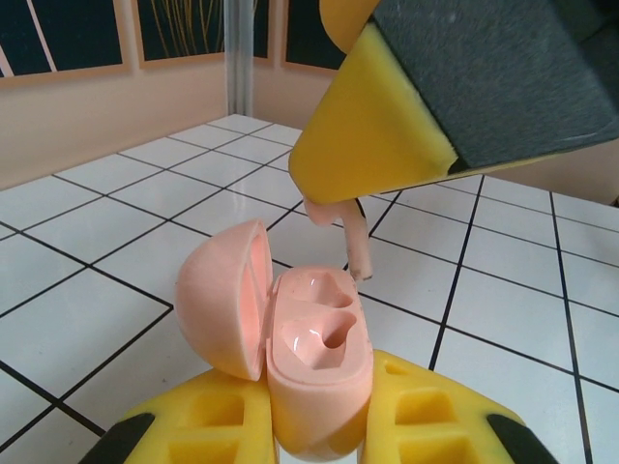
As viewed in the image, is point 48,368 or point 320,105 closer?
point 320,105

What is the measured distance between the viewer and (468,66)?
7.3 cm

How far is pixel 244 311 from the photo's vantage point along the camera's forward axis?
67 millimetres

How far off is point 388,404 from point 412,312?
0.277m

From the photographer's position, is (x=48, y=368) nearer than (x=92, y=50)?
Yes

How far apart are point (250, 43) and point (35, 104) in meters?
0.437

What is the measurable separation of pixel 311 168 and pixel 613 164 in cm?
70.1

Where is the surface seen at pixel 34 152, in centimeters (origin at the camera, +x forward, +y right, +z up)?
(49.9, -36.1, 10.8)

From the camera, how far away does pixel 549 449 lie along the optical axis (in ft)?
0.772

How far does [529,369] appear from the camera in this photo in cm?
28.7

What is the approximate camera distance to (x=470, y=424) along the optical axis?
0.060 metres

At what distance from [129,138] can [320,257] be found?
428mm

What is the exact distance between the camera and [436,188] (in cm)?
56.2

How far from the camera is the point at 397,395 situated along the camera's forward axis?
6.9 centimetres

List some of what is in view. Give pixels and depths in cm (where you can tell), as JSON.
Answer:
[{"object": "bud", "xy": [356, 237]}, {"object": "socket", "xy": [334, 337], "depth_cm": 8.3}, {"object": "open case", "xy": [314, 371], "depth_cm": 6.8}]

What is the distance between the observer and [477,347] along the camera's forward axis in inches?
11.89

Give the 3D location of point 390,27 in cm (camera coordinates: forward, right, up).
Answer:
(7.3, 1.6, 4.0)

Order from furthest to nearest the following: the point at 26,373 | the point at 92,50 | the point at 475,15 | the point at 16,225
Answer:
the point at 92,50 → the point at 16,225 → the point at 26,373 → the point at 475,15
